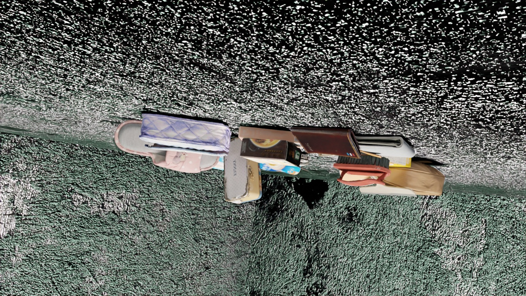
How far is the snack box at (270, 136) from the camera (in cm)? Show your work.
Edges: (238, 132), (299, 141)
True span ≈ 14.0 cm
Span in pixels = √((299 − 238)² + (141 − 132)²) = 62 px
Focal length ≈ 380 px
Depth = focal length × true span ÷ span in pixels = 380 × 14.0 ÷ 62 = 85.8 cm
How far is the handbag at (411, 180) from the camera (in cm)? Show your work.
Edges: (389, 169), (443, 185)
True span ≈ 16.0 cm
Span in pixels = √((443 − 389)² + (185 − 169)²) = 56 px
Depth = focal length × true span ÷ span in pixels = 380 × 16.0 ÷ 56 = 108.6 cm
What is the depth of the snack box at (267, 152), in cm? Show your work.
Edges: (240, 148), (301, 155)
True span ≈ 13.4 cm
Span in pixels = √((301 − 240)² + (155 − 148)²) = 61 px
Depth = focal length × true span ÷ span in pixels = 380 × 13.4 ÷ 61 = 83.5 cm
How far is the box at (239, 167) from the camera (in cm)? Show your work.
Edges: (237, 137), (239, 203)
True span ≈ 17.4 cm
Span in pixels = √((239 − 237)² + (203 − 137)²) = 66 px
Depth = focal length × true span ÷ span in pixels = 380 × 17.4 ÷ 66 = 100.2 cm
